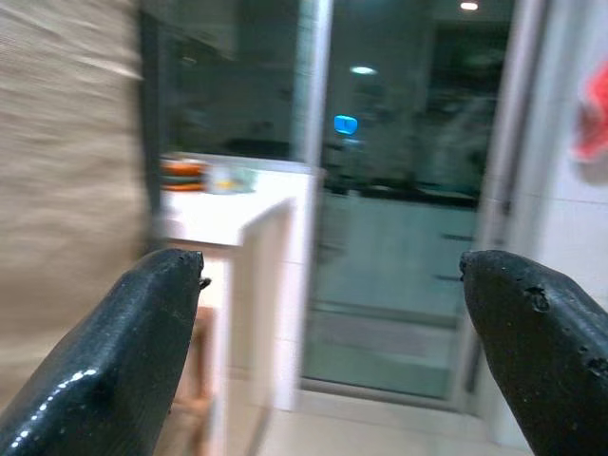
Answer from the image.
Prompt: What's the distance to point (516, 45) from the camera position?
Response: 102.9 centimeters.

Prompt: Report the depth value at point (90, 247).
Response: 36.2 centimeters.

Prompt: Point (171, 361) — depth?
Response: 7.8 centimeters.

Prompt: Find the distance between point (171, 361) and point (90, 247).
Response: 33.4 centimeters.

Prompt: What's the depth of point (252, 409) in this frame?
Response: 94.7 centimeters.

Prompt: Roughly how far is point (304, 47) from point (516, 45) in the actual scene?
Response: 57.3 centimeters.

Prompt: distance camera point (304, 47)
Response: 107.1 centimeters.

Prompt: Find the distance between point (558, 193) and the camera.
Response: 96.9 centimeters.

